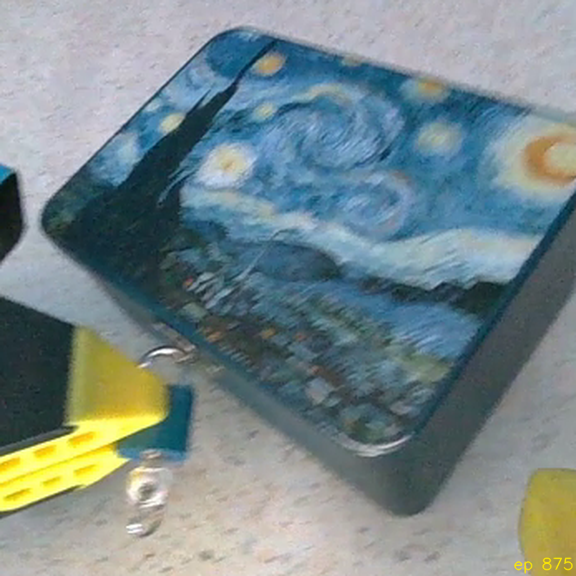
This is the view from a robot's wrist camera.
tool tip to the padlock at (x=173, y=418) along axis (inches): 4.3
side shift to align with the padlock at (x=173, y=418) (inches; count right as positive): -0.9
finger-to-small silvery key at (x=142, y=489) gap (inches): 7.1
